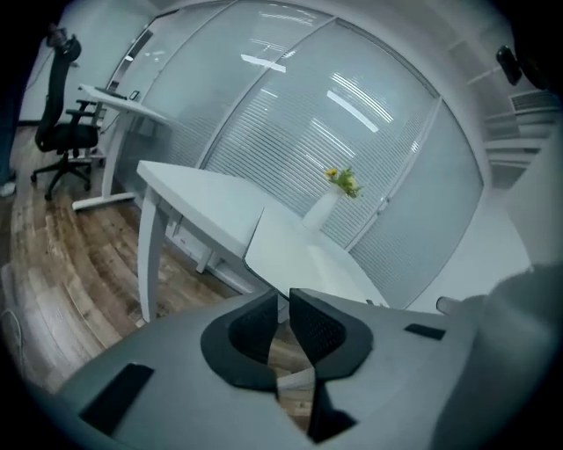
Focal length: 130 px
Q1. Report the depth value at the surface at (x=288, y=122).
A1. 62.4 centimetres

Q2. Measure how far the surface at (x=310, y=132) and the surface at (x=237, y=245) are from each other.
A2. 73.2 centimetres

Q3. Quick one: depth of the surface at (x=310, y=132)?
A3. 63.0 centimetres

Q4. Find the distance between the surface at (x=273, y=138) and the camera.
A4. 65.5 centimetres

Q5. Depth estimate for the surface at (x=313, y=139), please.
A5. 63.9 centimetres

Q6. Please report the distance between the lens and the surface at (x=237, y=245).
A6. 18.0 centimetres

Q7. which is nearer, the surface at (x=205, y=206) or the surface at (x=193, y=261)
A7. The surface at (x=205, y=206)

